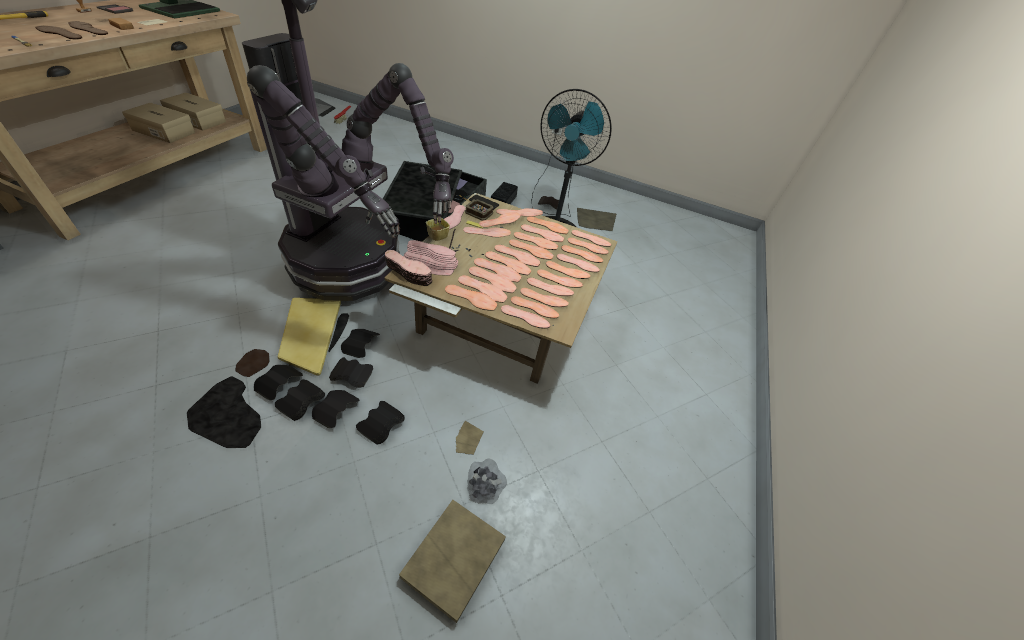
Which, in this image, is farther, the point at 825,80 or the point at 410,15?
the point at 410,15

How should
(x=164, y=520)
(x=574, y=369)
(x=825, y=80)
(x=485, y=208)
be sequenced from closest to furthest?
(x=164, y=520) → (x=574, y=369) → (x=485, y=208) → (x=825, y=80)

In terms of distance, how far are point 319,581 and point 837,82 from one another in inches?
149.03

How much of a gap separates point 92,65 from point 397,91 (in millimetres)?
1728

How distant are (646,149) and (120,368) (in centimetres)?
352.1

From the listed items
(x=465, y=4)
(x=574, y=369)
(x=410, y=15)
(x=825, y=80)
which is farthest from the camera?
(x=410, y=15)

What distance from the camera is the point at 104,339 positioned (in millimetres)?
1956

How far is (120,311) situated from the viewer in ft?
6.812

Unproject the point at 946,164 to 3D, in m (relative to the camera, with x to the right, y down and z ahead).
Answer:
(1.511, -0.541, 1.479)

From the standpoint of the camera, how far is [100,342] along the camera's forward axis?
1942 mm

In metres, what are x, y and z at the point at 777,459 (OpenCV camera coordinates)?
(1.127, 0.592, 1.806)

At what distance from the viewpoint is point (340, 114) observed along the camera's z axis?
379.3 cm

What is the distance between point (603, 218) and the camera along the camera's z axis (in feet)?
10.654

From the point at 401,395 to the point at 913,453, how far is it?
70.18 inches

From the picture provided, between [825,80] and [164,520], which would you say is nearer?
[164,520]

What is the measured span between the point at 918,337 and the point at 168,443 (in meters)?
2.646

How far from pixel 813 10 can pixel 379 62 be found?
3.249 metres

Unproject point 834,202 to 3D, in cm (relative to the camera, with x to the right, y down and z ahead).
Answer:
(169.9, -61.9, 224.1)

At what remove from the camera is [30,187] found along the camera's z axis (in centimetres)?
214.0

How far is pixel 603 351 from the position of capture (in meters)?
2.302

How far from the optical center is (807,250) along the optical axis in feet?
7.676

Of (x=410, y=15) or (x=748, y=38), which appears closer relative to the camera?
(x=748, y=38)

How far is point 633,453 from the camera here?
189.8cm
